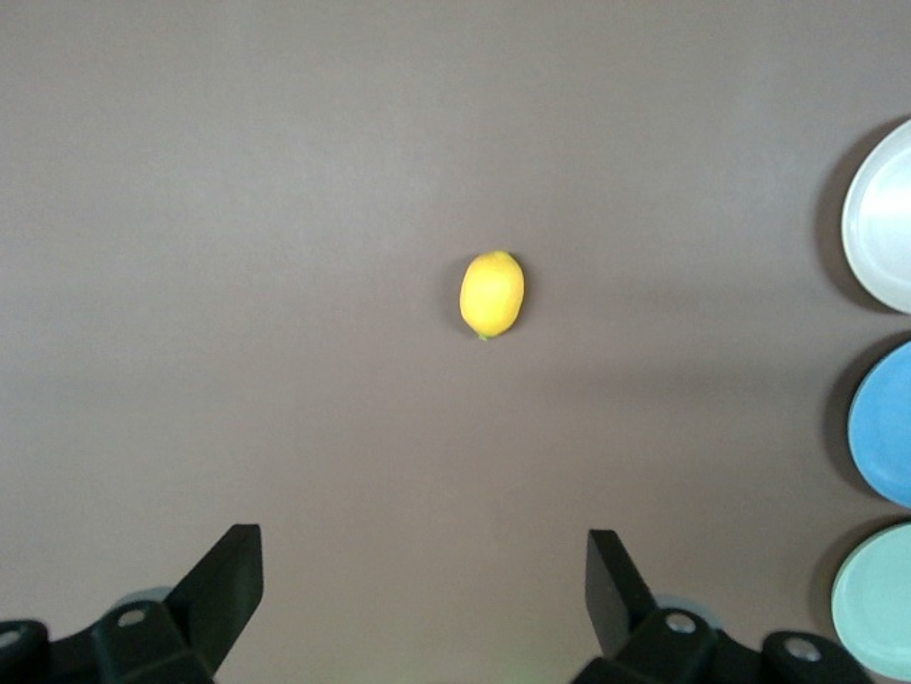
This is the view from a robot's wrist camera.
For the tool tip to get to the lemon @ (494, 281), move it four centimetres to the right, nine centimetres up and thirty-eight centimetres forward.
